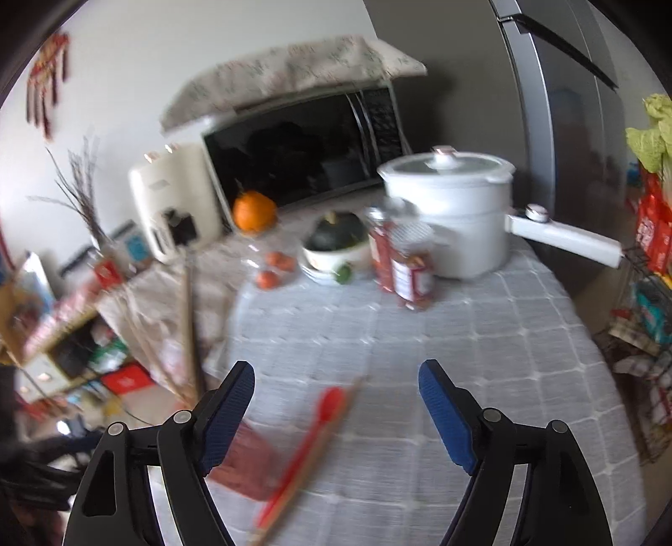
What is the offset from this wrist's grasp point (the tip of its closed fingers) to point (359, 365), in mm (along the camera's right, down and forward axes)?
(26, 51, 191)

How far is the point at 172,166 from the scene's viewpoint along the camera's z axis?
0.47 meters

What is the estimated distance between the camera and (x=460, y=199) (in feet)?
1.00

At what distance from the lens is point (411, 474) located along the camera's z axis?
0.636 feet

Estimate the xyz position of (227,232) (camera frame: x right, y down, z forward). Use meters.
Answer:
(-0.296, -0.169, 0.636)

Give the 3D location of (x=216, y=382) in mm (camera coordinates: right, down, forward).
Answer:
(-185, 131, 348)

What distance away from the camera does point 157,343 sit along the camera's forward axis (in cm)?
64.5

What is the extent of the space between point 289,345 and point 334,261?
15.2cm

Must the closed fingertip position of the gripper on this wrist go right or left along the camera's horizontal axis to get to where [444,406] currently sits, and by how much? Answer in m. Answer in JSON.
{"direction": "right", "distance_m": 0.038}

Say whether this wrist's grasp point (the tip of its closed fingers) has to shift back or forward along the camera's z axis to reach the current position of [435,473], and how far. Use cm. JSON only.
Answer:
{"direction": "forward", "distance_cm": 5.8}

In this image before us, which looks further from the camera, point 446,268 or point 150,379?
point 150,379

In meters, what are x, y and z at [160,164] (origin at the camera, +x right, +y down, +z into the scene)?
(-0.426, -0.318, 0.455)

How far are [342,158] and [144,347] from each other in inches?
31.02

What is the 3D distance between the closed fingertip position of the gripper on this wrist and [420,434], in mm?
164

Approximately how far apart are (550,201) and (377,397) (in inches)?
20.06

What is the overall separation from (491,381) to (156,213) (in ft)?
2.43

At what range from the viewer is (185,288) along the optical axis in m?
0.61

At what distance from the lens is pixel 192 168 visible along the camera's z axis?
0.51m

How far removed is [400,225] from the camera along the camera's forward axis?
0.34 metres

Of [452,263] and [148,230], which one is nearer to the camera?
[452,263]

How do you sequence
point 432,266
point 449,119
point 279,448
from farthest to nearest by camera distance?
point 449,119 → point 432,266 → point 279,448

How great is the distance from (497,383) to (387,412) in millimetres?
131

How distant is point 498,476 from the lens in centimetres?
4.5

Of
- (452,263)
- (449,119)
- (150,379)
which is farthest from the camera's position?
(150,379)

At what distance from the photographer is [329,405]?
0.28 metres

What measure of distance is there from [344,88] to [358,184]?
0.786 feet

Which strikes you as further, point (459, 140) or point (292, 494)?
point (459, 140)
